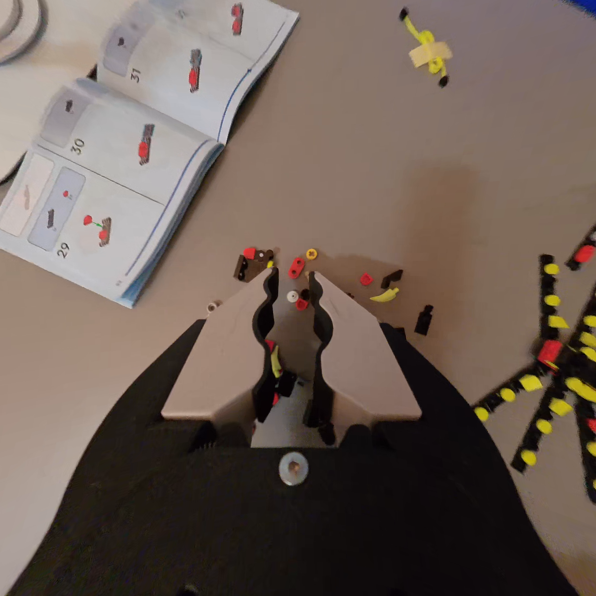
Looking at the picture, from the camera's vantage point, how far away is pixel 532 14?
0.227m

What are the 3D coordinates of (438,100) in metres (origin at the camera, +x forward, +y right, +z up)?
(0.208, 0.117, 0.165)

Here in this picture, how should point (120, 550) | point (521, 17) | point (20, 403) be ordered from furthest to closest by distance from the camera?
point (521, 17) → point (20, 403) → point (120, 550)

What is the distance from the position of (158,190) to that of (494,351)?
264 millimetres

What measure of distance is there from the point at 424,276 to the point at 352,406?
15.3cm

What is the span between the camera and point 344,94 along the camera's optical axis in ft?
0.660

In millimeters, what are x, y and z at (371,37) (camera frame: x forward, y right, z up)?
(210, 61, 218)

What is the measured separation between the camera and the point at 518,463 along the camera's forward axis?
0.569 ft

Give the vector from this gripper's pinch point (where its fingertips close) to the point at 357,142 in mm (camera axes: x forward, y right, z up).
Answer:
(44, 47, 108)

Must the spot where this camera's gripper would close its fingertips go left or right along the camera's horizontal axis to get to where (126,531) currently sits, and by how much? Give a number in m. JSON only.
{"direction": "left", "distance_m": 0.029}

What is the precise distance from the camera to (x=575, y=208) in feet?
0.677

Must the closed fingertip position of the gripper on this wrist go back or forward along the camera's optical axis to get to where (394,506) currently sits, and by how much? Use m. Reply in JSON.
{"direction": "back", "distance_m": 0.108}

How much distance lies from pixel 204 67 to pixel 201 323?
197 millimetres

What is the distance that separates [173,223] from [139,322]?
0.070 metres

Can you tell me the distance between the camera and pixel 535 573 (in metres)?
0.041

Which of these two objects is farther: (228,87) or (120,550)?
(228,87)

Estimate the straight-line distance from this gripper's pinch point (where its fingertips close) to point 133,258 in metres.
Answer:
0.106

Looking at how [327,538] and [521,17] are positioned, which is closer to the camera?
[327,538]

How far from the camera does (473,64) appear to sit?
0.706 ft

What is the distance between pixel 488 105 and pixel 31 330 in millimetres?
382

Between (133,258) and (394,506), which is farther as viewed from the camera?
(133,258)

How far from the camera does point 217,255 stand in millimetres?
177

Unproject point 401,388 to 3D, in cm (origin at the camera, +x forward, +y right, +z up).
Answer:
(7.0, 2.9, -2.6)

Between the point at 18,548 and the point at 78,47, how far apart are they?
0.329 meters

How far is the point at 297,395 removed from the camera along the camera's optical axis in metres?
0.170

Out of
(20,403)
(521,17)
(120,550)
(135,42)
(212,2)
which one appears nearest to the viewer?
(120,550)

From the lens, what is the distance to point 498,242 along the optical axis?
7.76 inches
